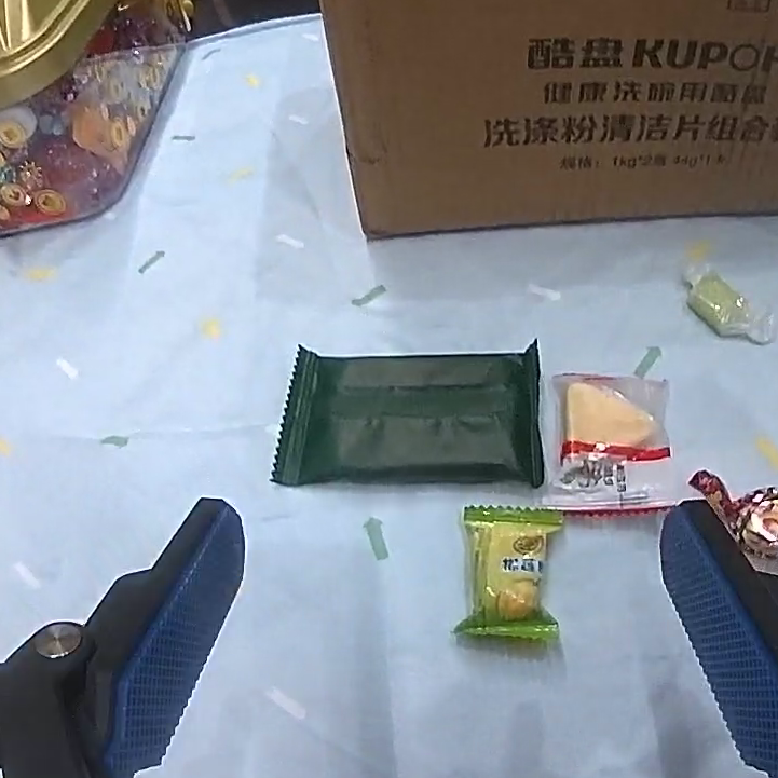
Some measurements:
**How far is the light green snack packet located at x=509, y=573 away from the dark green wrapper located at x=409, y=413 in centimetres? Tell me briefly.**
Around 6.6 cm, point to point.

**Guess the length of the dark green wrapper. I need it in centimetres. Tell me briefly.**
9.1 cm or so.

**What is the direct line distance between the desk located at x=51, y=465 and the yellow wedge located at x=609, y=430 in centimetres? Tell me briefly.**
approx 21.4 cm

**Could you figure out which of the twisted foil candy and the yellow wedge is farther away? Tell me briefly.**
The yellow wedge, by depth.

